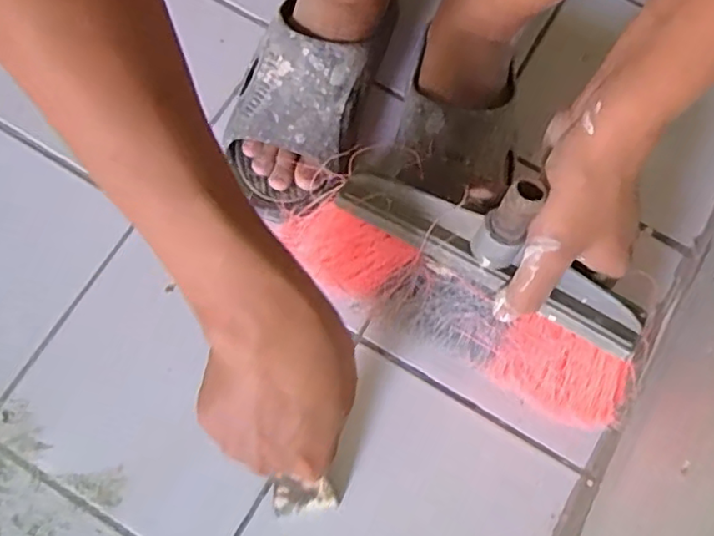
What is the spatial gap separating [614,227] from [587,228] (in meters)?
0.019

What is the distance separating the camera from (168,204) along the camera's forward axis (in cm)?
27.4

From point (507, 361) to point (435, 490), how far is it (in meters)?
0.130

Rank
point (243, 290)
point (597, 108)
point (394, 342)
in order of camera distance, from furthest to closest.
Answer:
point (394, 342) > point (597, 108) > point (243, 290)

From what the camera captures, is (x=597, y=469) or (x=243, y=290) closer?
(x=243, y=290)

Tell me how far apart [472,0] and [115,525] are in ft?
1.547

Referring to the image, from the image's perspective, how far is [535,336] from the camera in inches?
15.95

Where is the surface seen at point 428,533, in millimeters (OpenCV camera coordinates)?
(56, 207, 476)

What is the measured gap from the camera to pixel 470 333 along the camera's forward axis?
1.419ft

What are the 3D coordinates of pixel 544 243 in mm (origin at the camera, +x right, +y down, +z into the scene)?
(104, -14, 339)

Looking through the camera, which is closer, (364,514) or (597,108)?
(597,108)

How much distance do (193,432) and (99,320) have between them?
0.399 ft

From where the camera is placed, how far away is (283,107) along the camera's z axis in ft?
1.609

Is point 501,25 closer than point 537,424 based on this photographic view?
Yes

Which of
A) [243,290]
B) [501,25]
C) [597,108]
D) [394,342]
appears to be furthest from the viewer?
[394,342]

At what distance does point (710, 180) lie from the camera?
57.0cm

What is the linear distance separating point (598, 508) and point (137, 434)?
0.361m

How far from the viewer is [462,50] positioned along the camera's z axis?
1.518ft

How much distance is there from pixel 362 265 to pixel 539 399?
0.165 meters

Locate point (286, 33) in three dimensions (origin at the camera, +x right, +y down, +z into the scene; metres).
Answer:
(-0.058, -0.191, 0.499)

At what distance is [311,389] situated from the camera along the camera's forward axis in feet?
1.023

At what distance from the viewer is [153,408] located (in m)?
0.490

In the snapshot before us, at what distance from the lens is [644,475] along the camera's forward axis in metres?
0.425
